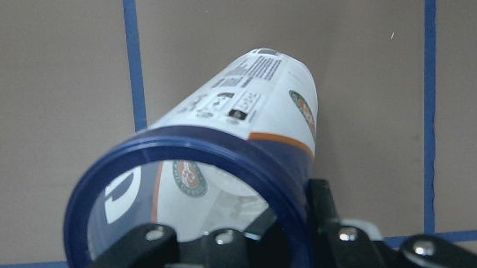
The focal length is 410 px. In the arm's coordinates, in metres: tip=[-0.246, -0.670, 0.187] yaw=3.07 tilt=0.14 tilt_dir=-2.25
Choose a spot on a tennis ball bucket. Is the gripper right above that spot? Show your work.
Tennis ball bucket: pixel (247, 115)
Going straight down, the gripper lands at: (302, 204)
Offset right in the image ≈ -0.021 m
Offset up in the image ≈ 0.036 m
Image right, in the arm's axes = (cos(yaw), sin(yaw)) = (cos(3.07), sin(3.07)) = (-0.997, 0.072)
Image up, in the arm's axes = (-sin(yaw), cos(yaw)) = (-0.072, -0.997)
Move = offset right × image right + offset up × image up = -0.021 × (-0.997, 0.072) + 0.036 × (-0.072, -0.997) = (0.018, -0.037) m
New position = tip + move = (-0.246, -0.670) + (0.018, -0.037) = (-0.228, -0.707) m
Distance to move = √(0.018² + (-0.037)²) = 0.041 m
Lined up (within 0.02 m)? 0.041 ≥ 0.02, so no
